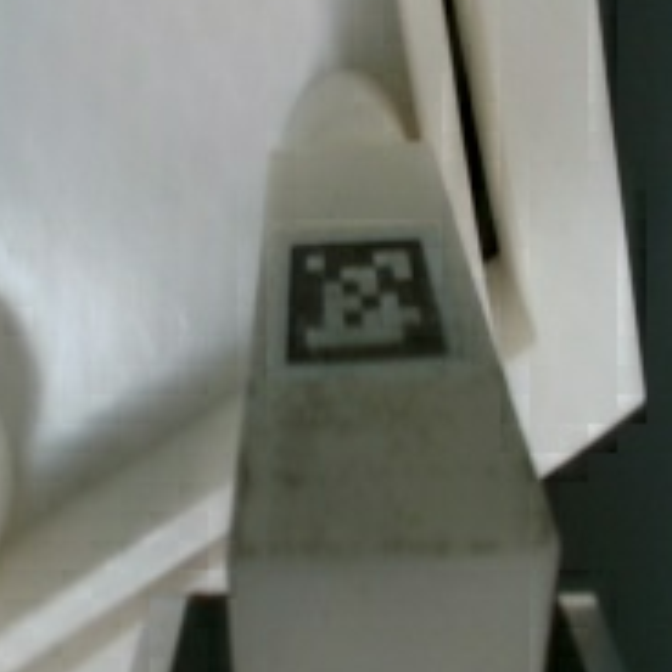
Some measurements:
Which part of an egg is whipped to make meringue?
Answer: The egg white
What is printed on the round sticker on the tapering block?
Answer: The sticker is square, with a pixelated pattern.
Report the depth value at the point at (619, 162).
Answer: around 142 millimeters
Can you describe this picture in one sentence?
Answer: A blurry close-up shows a pale, tapering block with a square black-and-white marker on it, in front of white surfaces and a dark area on the right.
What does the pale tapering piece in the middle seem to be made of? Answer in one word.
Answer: Plastic
